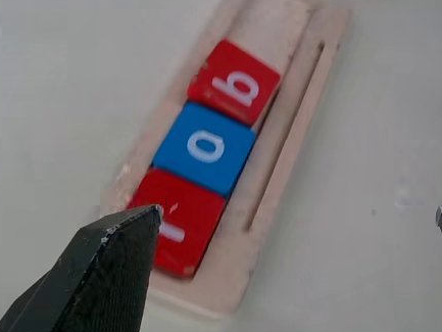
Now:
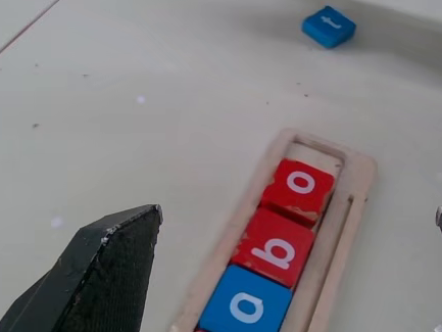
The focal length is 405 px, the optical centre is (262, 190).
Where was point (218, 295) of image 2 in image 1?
[175, 133]
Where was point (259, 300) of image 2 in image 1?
[220, 140]
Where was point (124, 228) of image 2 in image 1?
on the gripper
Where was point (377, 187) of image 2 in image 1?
[351, 36]
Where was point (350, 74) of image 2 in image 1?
out of view
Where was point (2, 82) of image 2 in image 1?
out of view
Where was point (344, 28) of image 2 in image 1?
out of view
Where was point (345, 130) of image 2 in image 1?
out of view
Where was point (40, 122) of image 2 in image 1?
out of view
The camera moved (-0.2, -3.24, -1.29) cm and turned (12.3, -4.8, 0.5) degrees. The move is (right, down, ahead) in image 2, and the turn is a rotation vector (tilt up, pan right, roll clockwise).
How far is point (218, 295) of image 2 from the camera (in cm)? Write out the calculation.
Same point in image 1: (175, 133)
Lens distortion: small
Without the rotation = (175, 133) rotated by (-12.3, 4.8, -0.5) degrees = (210, 221)
Parallax in y = 221 − 295 = -74 px
Pixels from centre = 221 − 190 = 31 px
Depth = (focal length × move down − pixels from centre × move ahead) ÷ parallax = (405 × (-3.24) − 31 × (-1.29)) ÷ (-74) = (-1312.2 − (-39.99)) ÷ (-74) = -1272.21 ÷ (-74) = 17.2 cm
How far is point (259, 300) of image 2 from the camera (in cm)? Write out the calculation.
Same point in image 1: (220, 140)
Lens distortion: small
Without the rotation = (220, 140) rotated by (-12.3, 4.8, -0.5) degrees = (254, 228)
Parallax in y = 228 − 300 = -72 px
Pixels from centre = 228 − 190 = 38 px
Depth = (focal length × move down − pixels from centre × move ahead) ÷ parallax = (405 × (-3.24) − 38 × (-1.29)) ÷ (-72) = (-1312.2 − (-49.02)) ÷ (-72) = -1263.18 ÷ (-72) = 17.5 cm
